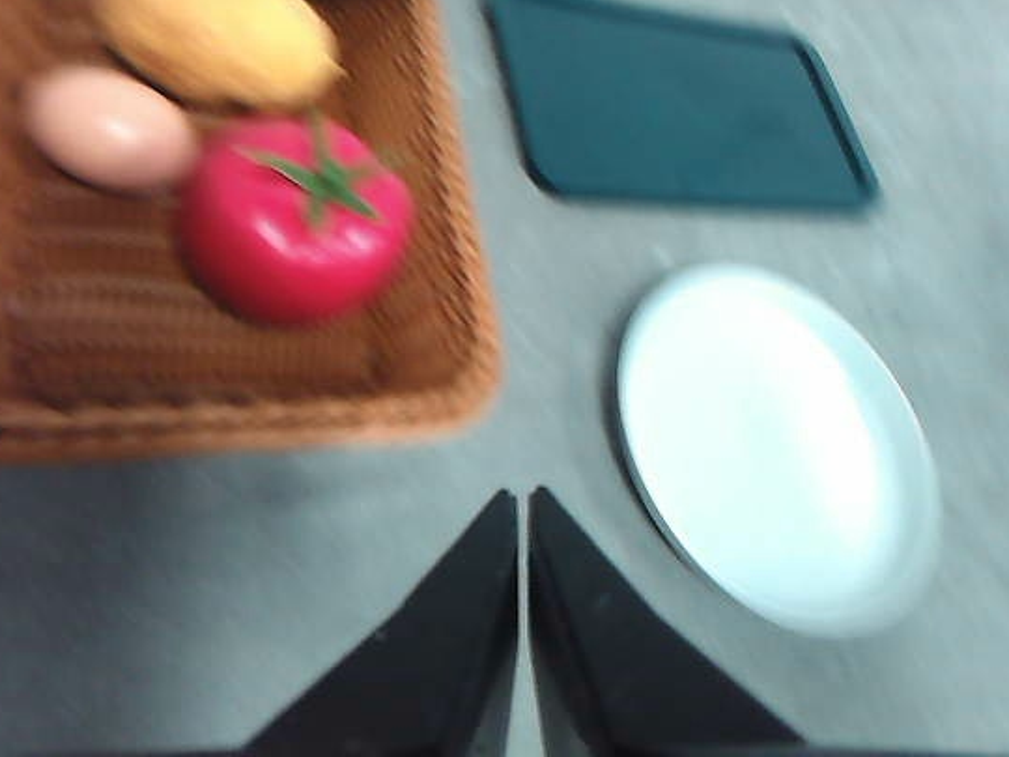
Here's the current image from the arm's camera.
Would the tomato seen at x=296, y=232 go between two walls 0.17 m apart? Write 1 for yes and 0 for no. 1
